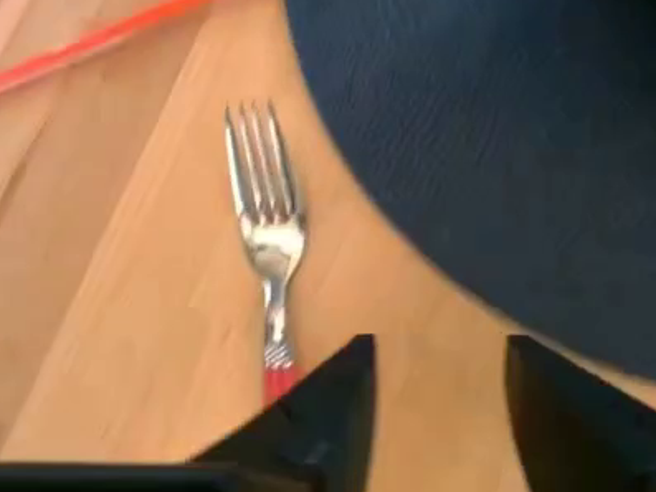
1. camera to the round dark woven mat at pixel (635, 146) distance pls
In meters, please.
0.189 m
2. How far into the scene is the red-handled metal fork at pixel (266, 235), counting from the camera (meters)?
0.214 m
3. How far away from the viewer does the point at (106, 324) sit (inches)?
8.7 in
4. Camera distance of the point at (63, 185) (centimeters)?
23.3 cm
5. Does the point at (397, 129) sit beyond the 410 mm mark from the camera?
no
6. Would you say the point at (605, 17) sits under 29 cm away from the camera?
yes
